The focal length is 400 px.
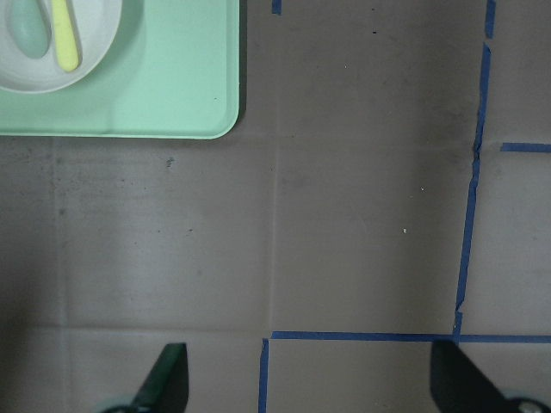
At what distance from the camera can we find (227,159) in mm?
459

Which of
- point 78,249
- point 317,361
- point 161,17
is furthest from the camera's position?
point 317,361

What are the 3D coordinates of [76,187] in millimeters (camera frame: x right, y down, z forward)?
(-236, -19, 459)

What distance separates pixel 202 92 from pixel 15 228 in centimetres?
27.3

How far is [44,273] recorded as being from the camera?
0.47 metres

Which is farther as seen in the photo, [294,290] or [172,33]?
[294,290]

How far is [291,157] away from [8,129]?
321 millimetres

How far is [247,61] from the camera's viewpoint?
44.2 centimetres

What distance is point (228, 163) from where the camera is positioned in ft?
1.51

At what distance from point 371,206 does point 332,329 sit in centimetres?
16.0

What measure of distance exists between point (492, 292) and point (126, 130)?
481mm

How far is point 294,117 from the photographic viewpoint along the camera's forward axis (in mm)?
453

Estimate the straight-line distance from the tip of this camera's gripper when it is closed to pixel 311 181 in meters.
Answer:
0.32

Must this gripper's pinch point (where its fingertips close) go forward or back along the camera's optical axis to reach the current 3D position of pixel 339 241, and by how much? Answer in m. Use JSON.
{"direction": "forward", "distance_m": 0.318}

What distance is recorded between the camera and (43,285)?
47.7 centimetres

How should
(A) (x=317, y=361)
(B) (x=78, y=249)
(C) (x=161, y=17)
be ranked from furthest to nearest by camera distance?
(A) (x=317, y=361) → (B) (x=78, y=249) → (C) (x=161, y=17)

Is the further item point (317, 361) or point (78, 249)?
point (317, 361)

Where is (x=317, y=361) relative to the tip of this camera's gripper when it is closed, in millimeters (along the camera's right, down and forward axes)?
(35, 140, 343)

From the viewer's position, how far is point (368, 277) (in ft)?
1.59

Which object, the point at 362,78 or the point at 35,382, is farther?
the point at 35,382

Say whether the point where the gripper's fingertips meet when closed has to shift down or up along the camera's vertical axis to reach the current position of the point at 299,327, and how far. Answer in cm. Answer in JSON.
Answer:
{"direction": "down", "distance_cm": 9.4}

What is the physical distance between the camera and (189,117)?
44.8cm

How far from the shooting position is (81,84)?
1.446ft

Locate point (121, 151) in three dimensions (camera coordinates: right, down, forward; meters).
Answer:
(-0.181, -0.059, 0.454)

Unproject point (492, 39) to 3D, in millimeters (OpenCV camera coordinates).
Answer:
(238, -185, 445)

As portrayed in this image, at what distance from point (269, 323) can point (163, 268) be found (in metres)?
0.15

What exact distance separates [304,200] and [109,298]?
0.864ft
